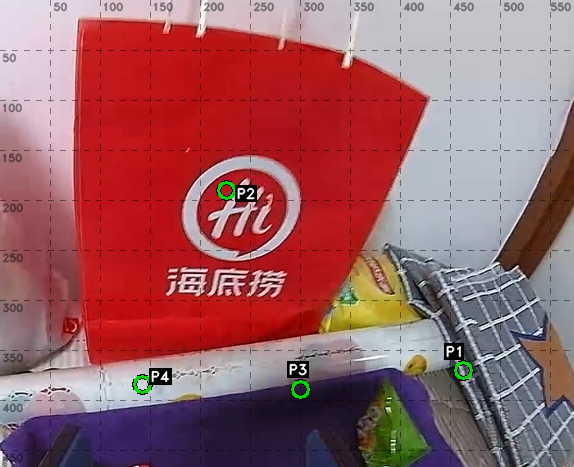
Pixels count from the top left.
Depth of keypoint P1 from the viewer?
Roughly 40.0 centimeters.
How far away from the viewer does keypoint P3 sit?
Roughly 30.8 centimeters.
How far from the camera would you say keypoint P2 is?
Roughly 26.4 centimeters.
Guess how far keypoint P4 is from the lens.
Roughly 25.4 centimeters.
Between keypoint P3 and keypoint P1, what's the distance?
Roughly 21.3 centimeters.
